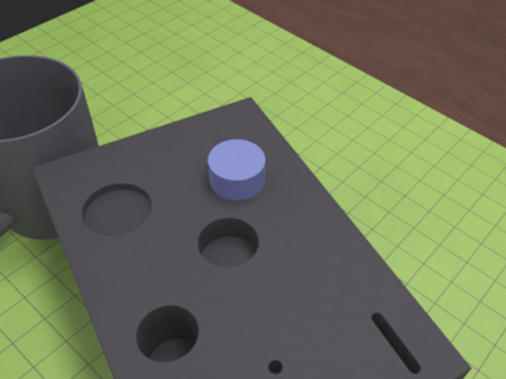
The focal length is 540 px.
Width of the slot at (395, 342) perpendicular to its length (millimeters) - 6 mm
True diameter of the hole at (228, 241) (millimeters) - 31 mm
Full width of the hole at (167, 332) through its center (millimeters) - 28 mm
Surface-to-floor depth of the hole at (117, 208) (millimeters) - 5 mm
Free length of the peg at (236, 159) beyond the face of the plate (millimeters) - 16 mm
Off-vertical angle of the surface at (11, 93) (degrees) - 1 degree
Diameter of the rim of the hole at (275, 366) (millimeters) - 6 mm
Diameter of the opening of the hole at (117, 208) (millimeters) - 36 mm
